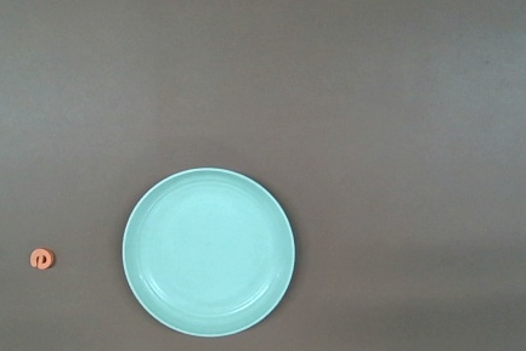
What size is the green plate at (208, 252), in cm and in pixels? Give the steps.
Real span ≈ 20.1 cm
Edges: (122, 252), (295, 252)
Span in the image = 295 − 122 = 173 px
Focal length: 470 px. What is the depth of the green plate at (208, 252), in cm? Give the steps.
Distance = focal length × real span ÷ span in the image = 470 × 20.1 ÷ 173 = 54.6 cm
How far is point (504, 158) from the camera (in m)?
0.54
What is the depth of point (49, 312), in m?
0.58
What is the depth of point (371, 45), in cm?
52.8
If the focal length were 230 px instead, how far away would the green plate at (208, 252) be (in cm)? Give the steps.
Distance = focal length × real span ÷ span in the image = 230 × 20.1 ÷ 173 = 26.7 cm
